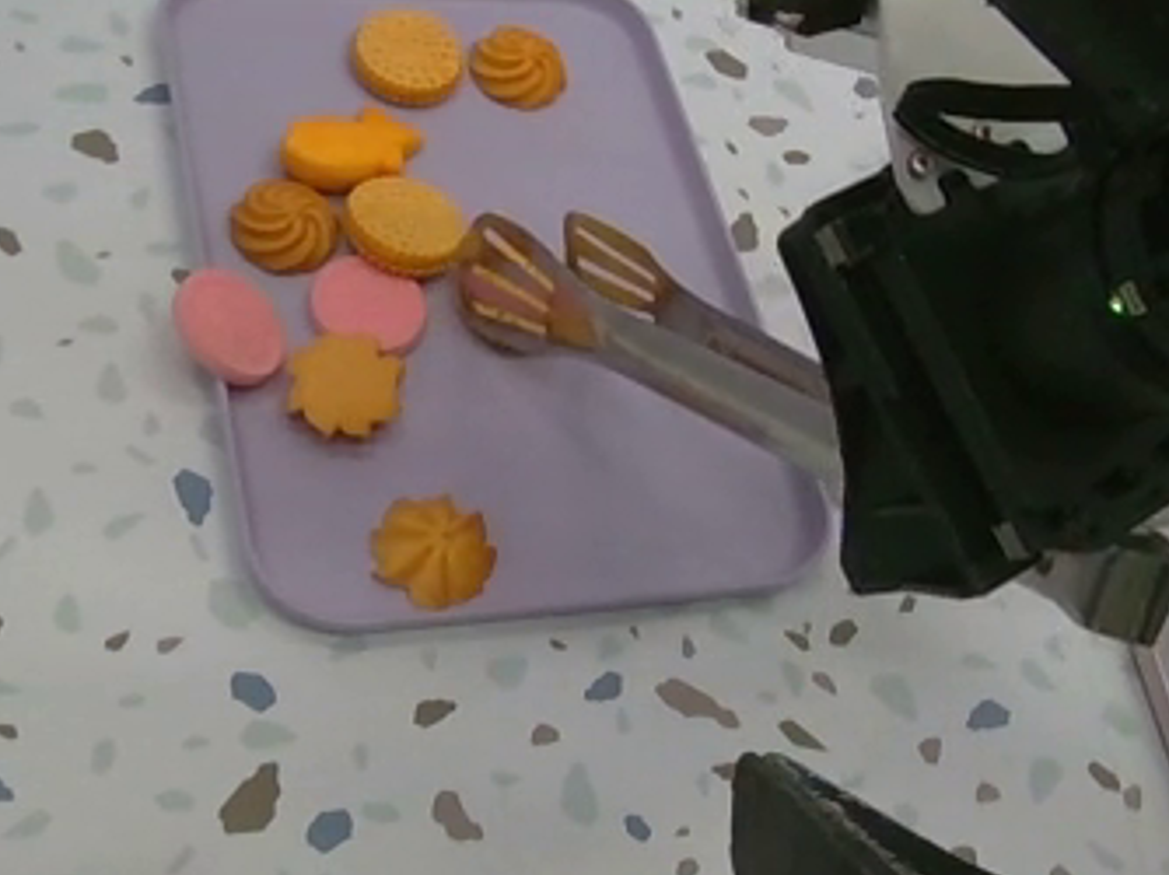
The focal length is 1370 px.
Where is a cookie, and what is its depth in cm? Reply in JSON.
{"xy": [404, 50], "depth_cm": 57.0}
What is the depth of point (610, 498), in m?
0.502
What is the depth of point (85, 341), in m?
0.486
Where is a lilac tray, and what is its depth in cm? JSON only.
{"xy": [614, 498], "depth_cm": 50.2}
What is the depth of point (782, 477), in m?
0.523
